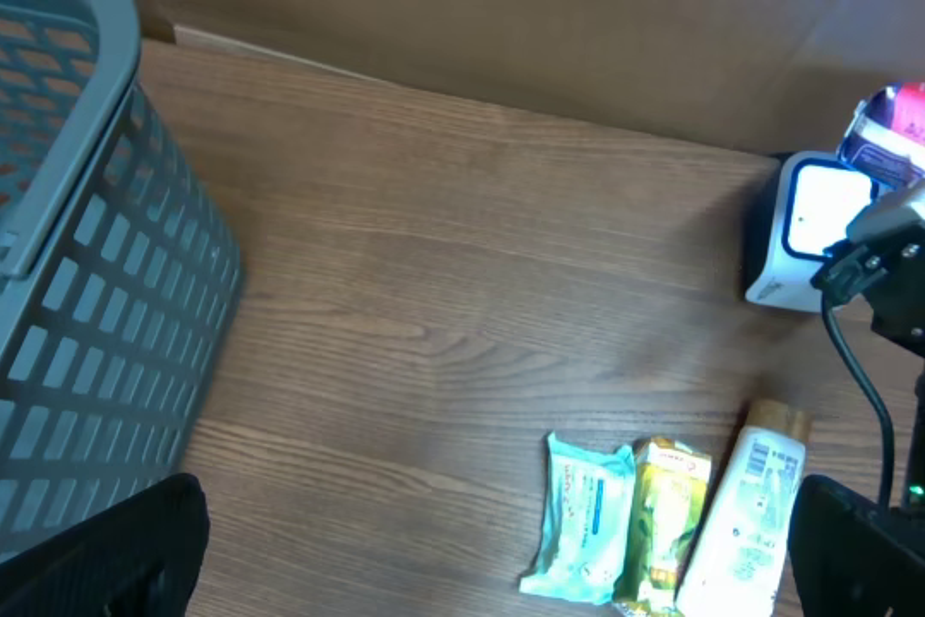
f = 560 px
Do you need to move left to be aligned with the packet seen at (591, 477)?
no

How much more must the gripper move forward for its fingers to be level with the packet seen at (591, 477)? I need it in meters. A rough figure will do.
about 0.27 metres

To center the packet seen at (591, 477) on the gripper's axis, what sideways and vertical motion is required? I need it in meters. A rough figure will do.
right: 0.08 metres, then down: 0.24 metres

